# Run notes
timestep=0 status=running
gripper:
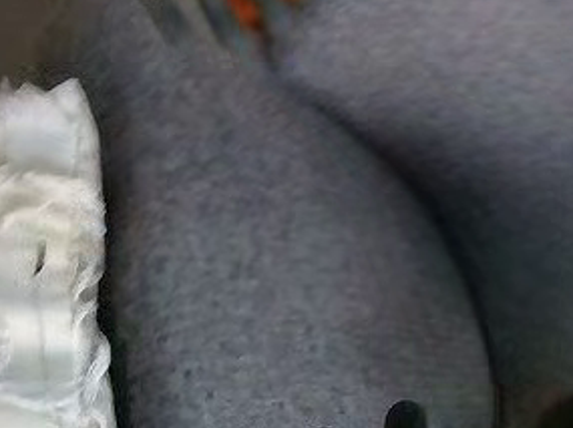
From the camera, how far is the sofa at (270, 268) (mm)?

About 553 mm.

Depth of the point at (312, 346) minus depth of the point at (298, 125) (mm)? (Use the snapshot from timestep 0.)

-181 mm, approximately.

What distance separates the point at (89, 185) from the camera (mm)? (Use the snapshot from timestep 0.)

Somewhere near 504 mm.

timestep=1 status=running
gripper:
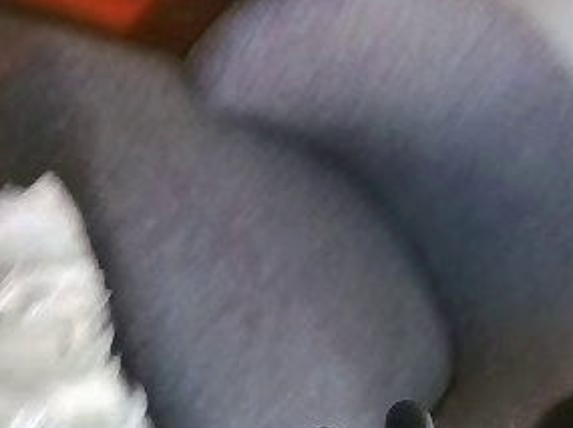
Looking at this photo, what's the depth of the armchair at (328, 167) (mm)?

About 979 mm.

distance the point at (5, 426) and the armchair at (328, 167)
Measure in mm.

Roughly 616 mm.

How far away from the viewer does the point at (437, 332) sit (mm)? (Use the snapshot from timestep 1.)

Roughly 947 mm.

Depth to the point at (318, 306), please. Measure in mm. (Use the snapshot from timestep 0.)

577 mm, roughly.

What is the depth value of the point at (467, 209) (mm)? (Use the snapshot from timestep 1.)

That's 1027 mm.

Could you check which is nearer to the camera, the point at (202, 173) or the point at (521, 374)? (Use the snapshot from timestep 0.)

It looks like the point at (202, 173) is nearer.

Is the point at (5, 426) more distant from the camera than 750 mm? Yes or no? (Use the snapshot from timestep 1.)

no

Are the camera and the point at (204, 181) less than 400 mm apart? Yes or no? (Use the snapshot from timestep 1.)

no

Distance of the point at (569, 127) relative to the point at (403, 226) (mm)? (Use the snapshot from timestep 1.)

It's about 315 mm.

